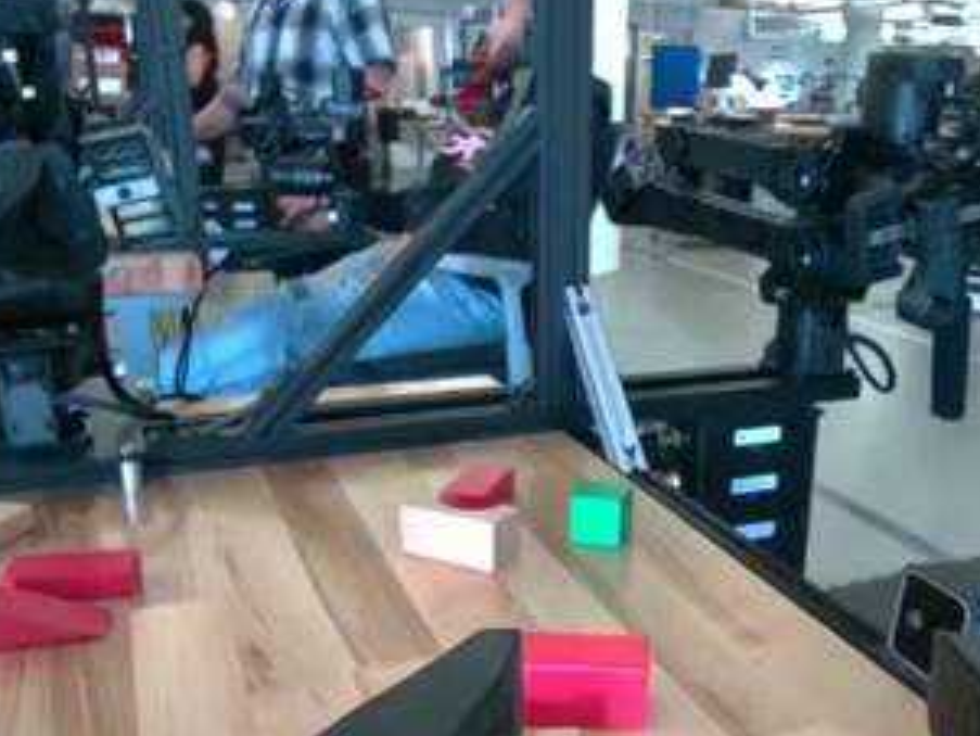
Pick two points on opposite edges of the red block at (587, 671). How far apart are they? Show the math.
Real span ~ 3.8 cm
Edge pixels: (587, 636), (587, 727)
Apparent span = 727 - 636 = 91 px
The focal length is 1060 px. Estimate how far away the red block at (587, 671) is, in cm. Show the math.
Depth = focal length * real span / apparent span = 1060 * 3.8 / 91 = 44.3 cm
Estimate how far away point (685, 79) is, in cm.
369.6
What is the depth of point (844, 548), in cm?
252.5
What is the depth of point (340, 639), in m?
0.511
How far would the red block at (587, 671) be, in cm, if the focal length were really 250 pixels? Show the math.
Depth = focal length * real span / apparent span = 250 * 3.8 / 91 = 10.4 cm
